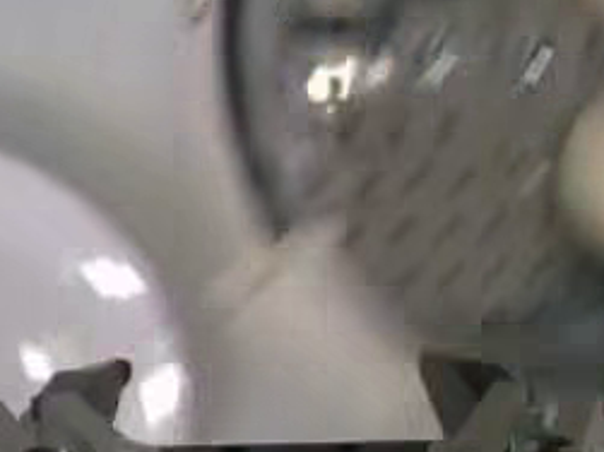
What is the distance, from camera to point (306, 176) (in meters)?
0.346

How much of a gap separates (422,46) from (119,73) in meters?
0.189

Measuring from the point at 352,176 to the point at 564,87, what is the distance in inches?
4.59

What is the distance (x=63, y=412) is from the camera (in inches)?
6.81

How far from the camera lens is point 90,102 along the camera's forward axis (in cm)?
45.3

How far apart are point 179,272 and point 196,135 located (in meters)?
0.084

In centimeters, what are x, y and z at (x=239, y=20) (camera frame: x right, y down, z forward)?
(-2.5, -8.2, 31.4)

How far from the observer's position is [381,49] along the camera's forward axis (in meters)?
0.351

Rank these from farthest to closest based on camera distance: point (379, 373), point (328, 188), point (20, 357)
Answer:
point (20, 357), point (328, 188), point (379, 373)

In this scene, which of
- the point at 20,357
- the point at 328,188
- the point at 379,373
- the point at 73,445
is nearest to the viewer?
the point at 73,445

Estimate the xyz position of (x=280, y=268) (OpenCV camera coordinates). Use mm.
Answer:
(-8, 15, 293)

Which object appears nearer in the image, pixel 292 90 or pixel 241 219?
pixel 292 90

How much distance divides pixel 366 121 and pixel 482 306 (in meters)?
0.107

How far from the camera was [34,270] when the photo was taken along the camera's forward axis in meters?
0.443

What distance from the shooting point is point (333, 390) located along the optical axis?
0.529 metres

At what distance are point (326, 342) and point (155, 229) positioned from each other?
0.661 ft

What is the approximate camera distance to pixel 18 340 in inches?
17.67

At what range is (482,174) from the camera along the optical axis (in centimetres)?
37.6

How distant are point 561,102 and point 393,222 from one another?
103mm

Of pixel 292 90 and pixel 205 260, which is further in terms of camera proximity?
pixel 205 260

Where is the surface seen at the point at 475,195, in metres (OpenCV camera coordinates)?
(0.081, -0.014, 0.377)

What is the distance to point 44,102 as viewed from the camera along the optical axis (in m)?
0.444

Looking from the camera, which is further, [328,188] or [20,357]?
[20,357]
